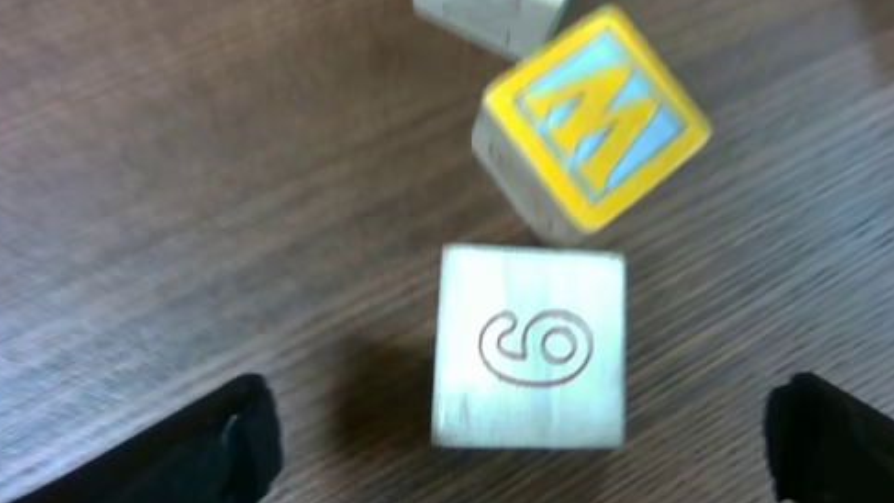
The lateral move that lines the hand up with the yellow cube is 1.1 centimetres to the right.
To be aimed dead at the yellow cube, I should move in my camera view up.
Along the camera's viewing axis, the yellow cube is 10.2 centimetres out.
